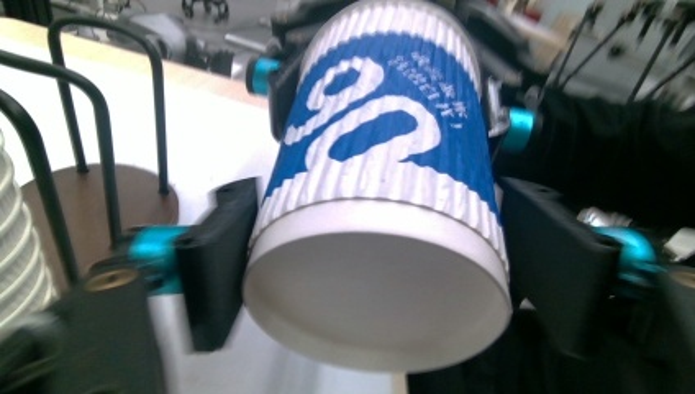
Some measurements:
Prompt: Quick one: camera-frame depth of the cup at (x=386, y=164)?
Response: 7.3 cm

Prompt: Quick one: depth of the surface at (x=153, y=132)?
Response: 37.1 cm

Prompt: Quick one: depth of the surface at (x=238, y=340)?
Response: 22.2 cm

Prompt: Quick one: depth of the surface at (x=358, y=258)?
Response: 6.7 cm

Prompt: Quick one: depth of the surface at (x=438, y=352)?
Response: 8.4 cm

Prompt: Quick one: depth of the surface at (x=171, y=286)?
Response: 7.2 cm

